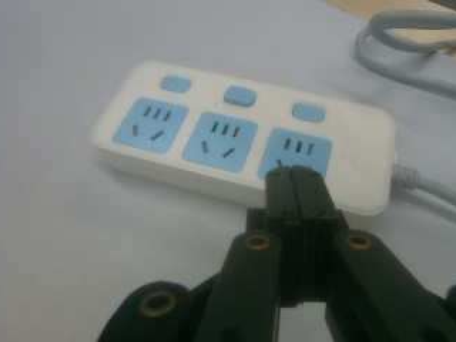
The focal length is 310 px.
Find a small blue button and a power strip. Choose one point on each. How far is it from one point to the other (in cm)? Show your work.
Small blue button: pixel (240, 96), depth ≈ 18.4 cm
Power strip: pixel (197, 130), depth ≈ 17.4 cm
Difference across the image ≈ 3.2 cm
Depth difference = 18.4 - 17.4 = 1.0 cm
Total distance = √(difference across the image² + depth difference²) = √(3.2² + 1.0²) = 3.4 cm
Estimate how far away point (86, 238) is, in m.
0.175
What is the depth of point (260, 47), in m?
0.250
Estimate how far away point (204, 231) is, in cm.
17.6
